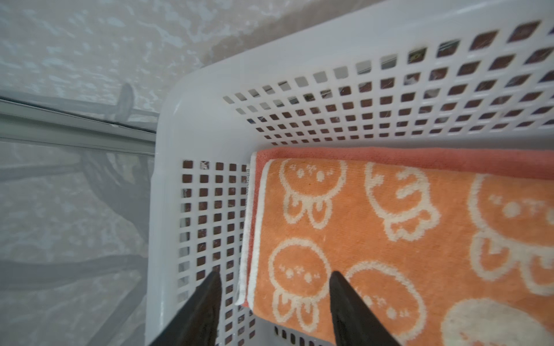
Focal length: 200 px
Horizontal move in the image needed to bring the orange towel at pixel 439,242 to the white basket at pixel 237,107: left.
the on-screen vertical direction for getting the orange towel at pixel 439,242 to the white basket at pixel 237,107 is up
